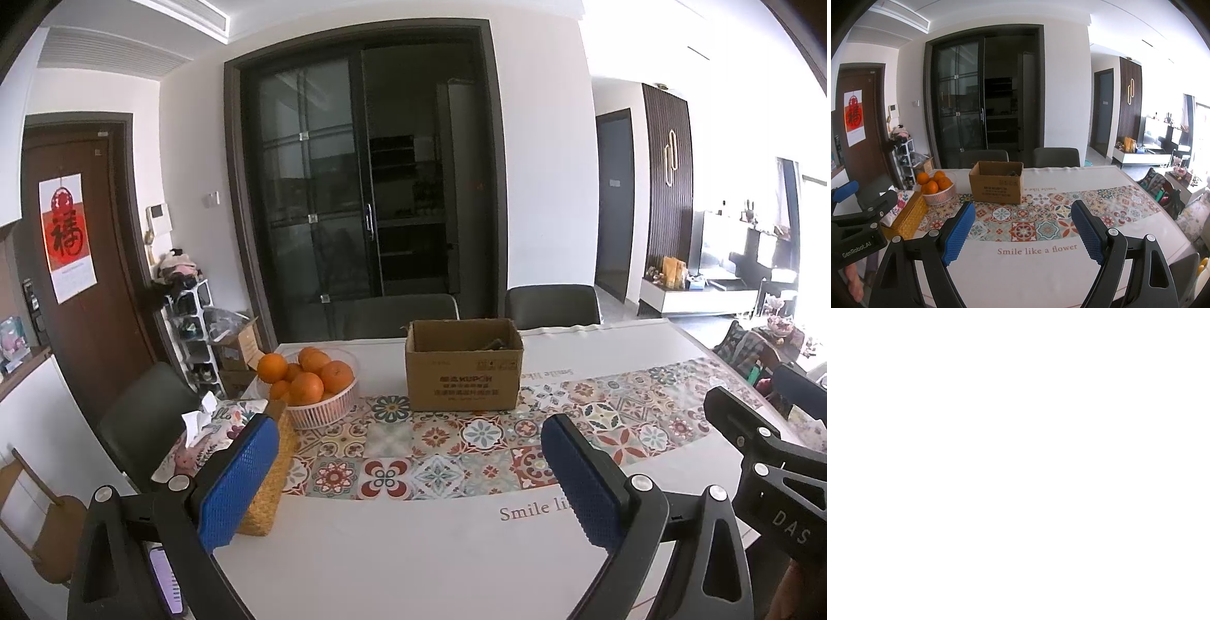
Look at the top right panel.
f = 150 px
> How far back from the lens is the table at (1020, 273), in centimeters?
35.0 centimeters
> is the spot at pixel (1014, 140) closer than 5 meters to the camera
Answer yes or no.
yes
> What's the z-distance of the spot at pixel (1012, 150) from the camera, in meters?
3.323 meters
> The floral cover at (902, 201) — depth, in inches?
17.3 inches
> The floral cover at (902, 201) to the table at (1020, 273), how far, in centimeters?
52.9 centimeters
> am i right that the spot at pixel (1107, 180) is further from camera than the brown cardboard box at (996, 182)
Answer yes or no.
yes
